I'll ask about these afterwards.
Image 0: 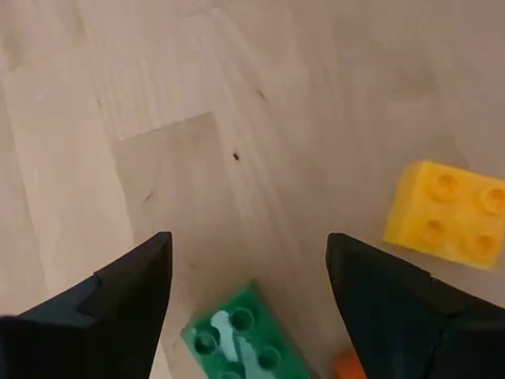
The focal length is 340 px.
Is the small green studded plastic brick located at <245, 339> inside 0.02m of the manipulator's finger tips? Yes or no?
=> no
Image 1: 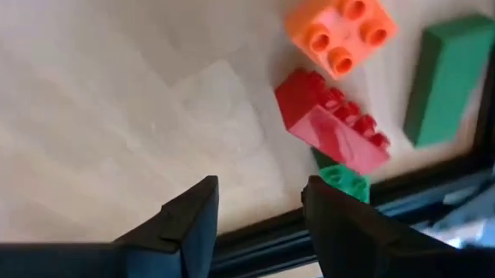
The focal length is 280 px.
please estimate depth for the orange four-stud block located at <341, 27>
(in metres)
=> 0.109m
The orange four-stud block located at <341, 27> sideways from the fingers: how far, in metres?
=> right: 0.031m
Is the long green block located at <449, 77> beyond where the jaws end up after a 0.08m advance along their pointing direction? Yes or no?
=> no
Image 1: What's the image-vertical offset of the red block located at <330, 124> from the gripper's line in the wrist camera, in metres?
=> up: 0.016m
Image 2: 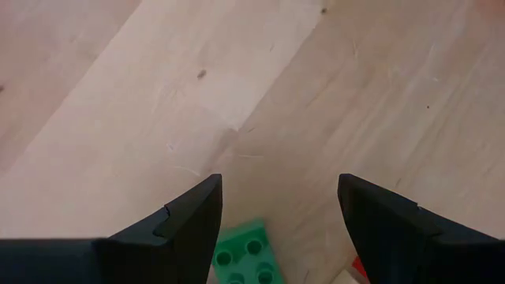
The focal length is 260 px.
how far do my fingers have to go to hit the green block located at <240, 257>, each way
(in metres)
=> left: 0.017m, down: 0.045m and forward: 0.008m
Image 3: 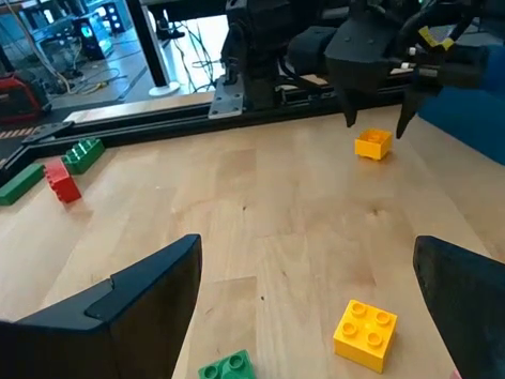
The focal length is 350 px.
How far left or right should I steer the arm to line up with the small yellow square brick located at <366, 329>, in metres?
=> right: 0.046m
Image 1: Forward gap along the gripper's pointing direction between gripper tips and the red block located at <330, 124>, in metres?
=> 0.030m
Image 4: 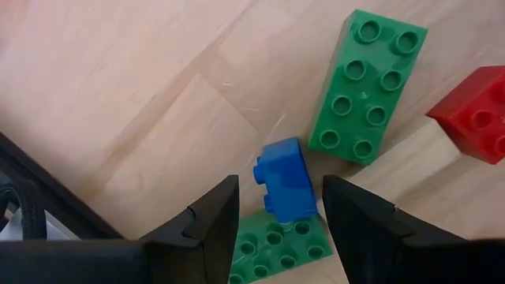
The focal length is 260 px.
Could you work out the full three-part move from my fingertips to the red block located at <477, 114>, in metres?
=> right: 0.088m, up: 0.030m and forward: 0.012m
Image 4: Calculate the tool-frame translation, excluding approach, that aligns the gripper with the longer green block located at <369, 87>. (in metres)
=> right: 0.041m and up: 0.041m
